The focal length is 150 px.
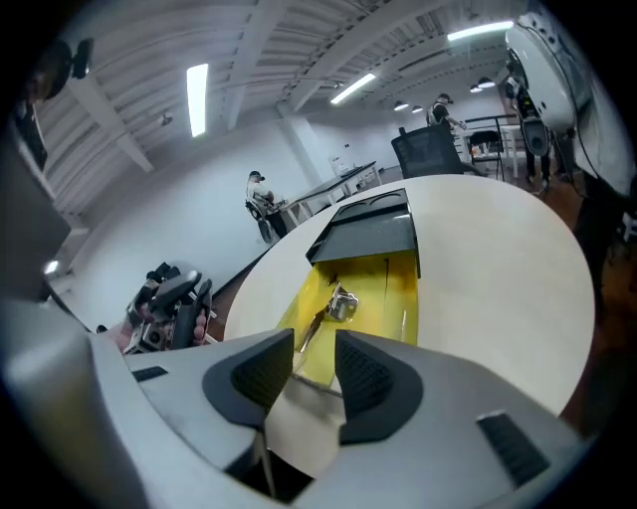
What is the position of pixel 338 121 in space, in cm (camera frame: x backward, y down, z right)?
(-367.0, -397.0, 65.9)

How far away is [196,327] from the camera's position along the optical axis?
16.8cm

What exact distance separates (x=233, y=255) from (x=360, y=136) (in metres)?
5.326

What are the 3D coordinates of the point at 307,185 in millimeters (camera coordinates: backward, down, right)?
(-3513, -1652, -253)

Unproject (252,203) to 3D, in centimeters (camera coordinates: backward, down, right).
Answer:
(-226.4, -79.6, -106.1)

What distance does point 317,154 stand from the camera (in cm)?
328.9

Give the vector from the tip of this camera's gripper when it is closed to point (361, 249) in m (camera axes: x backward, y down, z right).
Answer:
(-0.151, -0.058, 0.086)

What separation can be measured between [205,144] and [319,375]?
3.517m

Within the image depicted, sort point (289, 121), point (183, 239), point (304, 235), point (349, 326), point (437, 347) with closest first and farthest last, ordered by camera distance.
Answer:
point (437, 347), point (349, 326), point (304, 235), point (183, 239), point (289, 121)

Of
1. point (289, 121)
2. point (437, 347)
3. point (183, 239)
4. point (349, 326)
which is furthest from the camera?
point (289, 121)

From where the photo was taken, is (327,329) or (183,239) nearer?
(327,329)

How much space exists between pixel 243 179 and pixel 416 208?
3112 millimetres

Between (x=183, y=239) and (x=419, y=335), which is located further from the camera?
(x=183, y=239)

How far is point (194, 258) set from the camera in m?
2.266

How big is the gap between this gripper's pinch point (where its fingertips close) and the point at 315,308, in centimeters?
16.9

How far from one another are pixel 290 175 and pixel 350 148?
2389 millimetres

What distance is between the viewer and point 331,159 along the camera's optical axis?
3595mm

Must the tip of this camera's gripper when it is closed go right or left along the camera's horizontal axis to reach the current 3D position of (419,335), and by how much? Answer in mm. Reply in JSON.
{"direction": "right", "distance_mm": 144}

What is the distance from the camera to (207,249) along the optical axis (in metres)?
2.399

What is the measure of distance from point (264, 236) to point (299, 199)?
1.017m

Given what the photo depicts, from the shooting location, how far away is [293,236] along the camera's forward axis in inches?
28.96

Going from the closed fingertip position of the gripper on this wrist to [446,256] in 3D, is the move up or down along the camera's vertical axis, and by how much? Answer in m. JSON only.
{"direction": "up", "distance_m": 0.043}

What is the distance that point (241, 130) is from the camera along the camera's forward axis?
235.0 cm

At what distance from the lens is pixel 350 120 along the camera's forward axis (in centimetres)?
392.9

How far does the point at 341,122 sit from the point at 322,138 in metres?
1.136

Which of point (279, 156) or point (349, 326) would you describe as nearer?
point (349, 326)

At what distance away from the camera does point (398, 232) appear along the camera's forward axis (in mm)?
240
